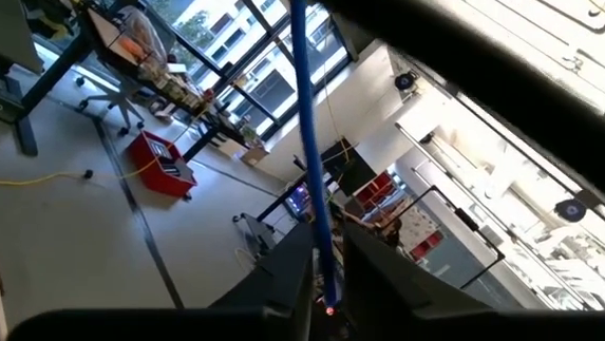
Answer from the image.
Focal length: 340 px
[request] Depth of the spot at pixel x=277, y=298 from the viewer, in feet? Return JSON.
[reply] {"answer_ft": 0.2}
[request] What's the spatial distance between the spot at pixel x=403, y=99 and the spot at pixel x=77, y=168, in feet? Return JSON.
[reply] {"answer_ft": 13.5}
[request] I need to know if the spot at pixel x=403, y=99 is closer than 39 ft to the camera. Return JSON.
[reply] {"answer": true}
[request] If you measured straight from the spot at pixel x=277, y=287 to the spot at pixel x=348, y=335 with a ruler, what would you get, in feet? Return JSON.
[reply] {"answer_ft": 10.2}
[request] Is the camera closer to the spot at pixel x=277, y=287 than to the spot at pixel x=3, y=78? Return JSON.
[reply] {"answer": true}
